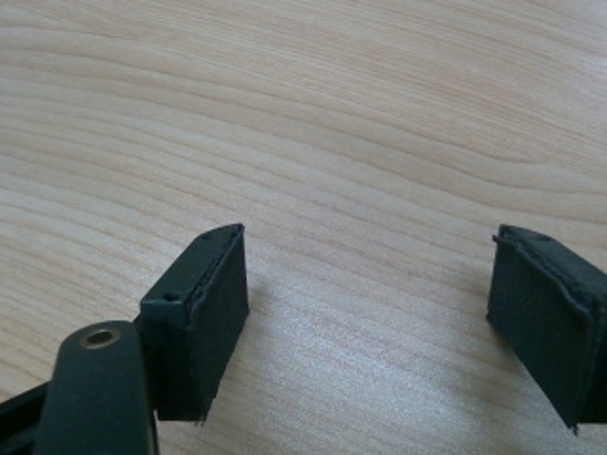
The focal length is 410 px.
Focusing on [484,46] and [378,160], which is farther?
[484,46]

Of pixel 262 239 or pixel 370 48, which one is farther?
pixel 370 48

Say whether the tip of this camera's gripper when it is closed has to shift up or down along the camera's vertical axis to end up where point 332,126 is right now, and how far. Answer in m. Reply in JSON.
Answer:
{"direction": "up", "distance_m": 0.040}

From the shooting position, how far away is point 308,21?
16.6 centimetres

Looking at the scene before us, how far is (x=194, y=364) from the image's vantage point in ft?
0.222

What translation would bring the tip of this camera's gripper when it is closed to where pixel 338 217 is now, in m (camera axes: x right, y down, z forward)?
(-0.007, -0.009, 0.009)

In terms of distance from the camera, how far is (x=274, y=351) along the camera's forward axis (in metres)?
0.103

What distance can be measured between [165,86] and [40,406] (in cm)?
11.9

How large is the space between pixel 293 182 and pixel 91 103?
0.081 metres

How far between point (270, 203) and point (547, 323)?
0.080m

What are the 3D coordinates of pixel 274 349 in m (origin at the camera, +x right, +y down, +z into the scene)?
(-0.007, 0.030, 0.103)

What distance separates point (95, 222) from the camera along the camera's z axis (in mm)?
125

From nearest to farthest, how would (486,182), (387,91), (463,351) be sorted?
(463,351) → (486,182) → (387,91)

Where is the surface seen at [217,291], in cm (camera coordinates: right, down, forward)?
(-1.5, 1.1, 7.6)

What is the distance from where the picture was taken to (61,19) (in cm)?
17.6

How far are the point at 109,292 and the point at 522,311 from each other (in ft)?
0.332

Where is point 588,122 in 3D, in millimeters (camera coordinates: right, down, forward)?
(96, -36, 131)

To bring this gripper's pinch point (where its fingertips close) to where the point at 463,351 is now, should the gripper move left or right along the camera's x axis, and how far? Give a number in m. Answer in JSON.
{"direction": "right", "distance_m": 0.023}

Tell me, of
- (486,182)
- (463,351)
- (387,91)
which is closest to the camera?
(463,351)

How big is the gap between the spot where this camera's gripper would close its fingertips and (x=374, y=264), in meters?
0.005

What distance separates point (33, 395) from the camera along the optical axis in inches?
2.51

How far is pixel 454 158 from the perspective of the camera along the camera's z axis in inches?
5.03

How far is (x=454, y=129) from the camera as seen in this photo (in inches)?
5.26

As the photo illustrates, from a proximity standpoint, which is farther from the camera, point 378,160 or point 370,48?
point 370,48

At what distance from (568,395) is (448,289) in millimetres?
44

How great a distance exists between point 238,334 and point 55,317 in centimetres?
5.1

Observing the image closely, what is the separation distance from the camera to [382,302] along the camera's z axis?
0.351 feet
